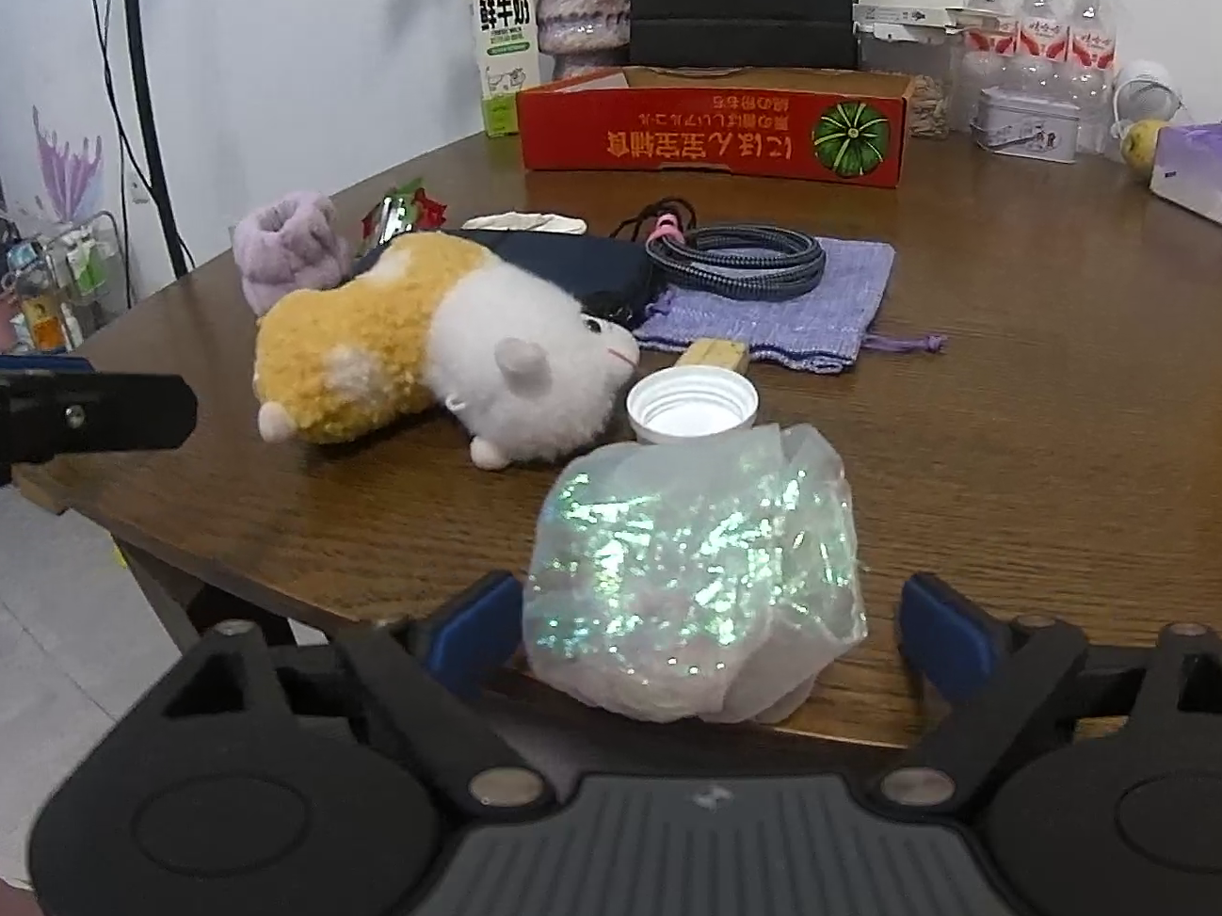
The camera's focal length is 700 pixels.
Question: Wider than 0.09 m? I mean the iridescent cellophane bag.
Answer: No

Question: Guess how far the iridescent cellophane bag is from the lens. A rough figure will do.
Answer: About 0.11 m

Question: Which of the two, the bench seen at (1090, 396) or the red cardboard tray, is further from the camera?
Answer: The red cardboard tray

